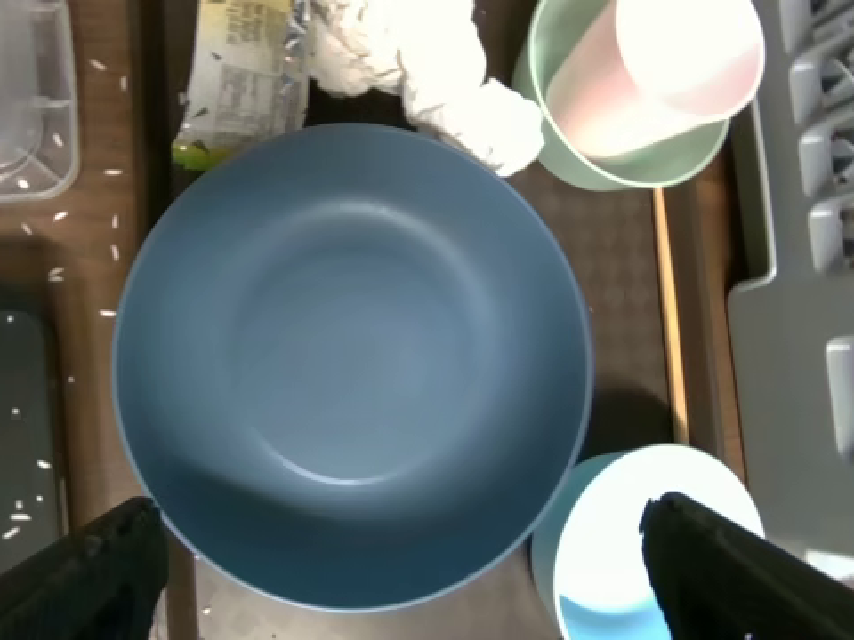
1. On which side of the pink cup, left or right as the camera sees it, should a brace go so it doesn't tip when the gripper pushes it sideways?
right
2. Nudging the pink cup sideways with fingers on its left side in the camera's view: toward the gripper or away from the gripper?
away from the gripper
